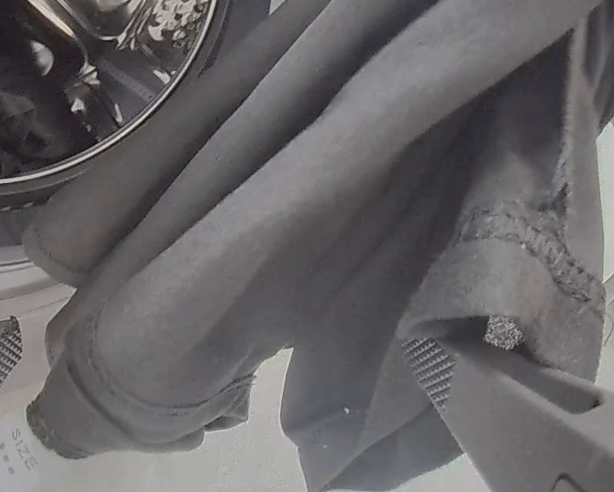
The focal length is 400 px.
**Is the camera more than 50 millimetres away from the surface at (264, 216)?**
yep

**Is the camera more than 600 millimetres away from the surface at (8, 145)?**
nope

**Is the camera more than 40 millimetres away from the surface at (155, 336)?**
yep

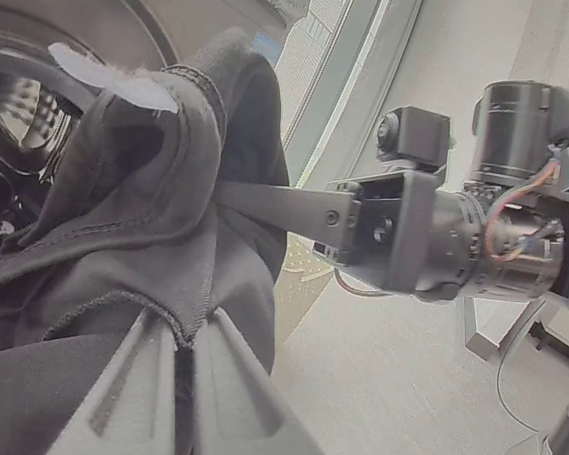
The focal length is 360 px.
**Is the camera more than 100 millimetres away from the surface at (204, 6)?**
yep

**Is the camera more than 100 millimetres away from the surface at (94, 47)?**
yep

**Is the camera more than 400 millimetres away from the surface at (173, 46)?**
nope

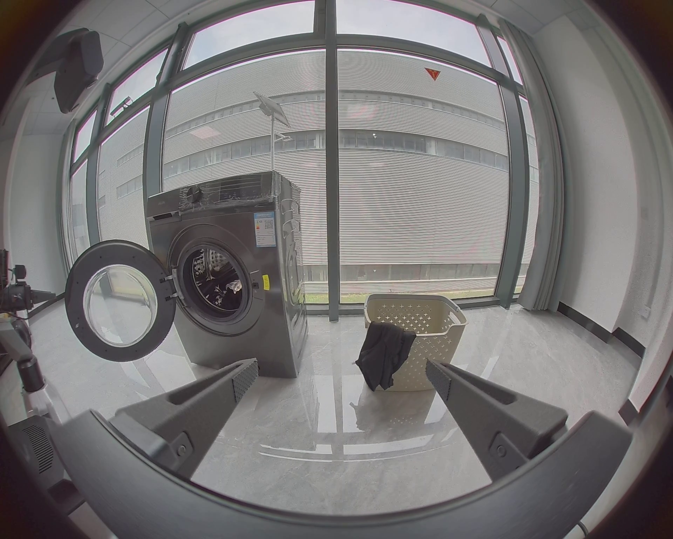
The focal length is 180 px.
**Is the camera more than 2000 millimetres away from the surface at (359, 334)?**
nope

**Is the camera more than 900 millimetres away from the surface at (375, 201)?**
yep

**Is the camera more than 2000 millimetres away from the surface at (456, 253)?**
nope

